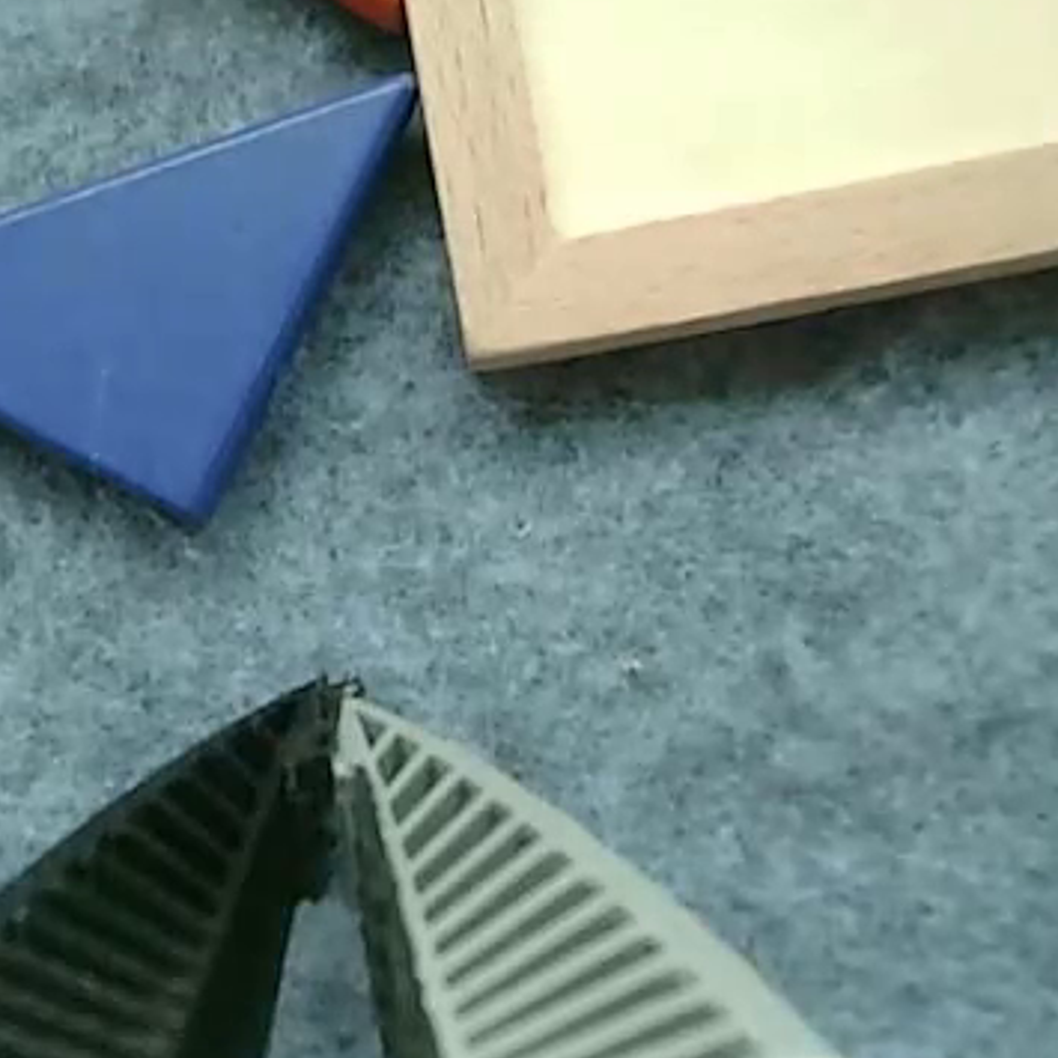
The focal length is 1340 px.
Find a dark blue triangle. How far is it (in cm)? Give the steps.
Location: (120, 317)
Endpoints: (95, 185), (209, 511)
Size in pixels = sqrt((209 - 95)^2 + (511 - 185)^2) = 345 px
Real size ≈ 3.3 cm
Distance from the camera = focal length * real size / size in pixels = 1340 * 3.3 / 345 = 12.8 cm
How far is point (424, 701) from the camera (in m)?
0.134
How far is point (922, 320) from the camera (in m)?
0.131
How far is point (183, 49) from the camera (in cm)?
13.9
